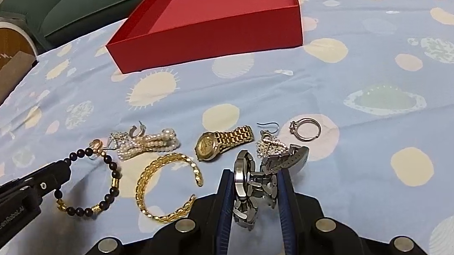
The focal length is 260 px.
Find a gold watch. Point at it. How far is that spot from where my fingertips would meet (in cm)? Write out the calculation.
Where the fingertips would meet: pixel (256, 180), depth ≈ 12.9 cm
Gold watch: pixel (211, 144), depth ≈ 19.7 cm
Ahead = object depth − fingertip depth = 19.7 − 12.9 = 6.8 cm
Right of the fingertips ≈ -3.5 cm
Down from the fingertips ≈ -0.9 cm
Distance = √(ahead² + right² + down²) = √(6.8² + (-3.5)² + (-0.9)²) = 7.7 cm
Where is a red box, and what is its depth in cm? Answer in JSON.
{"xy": [241, 5], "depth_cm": 38.2}
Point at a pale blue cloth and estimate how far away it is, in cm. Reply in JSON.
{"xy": [395, 68], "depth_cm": 22.7}
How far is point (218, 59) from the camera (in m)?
0.290
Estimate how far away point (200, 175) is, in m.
0.191
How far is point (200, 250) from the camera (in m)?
0.071
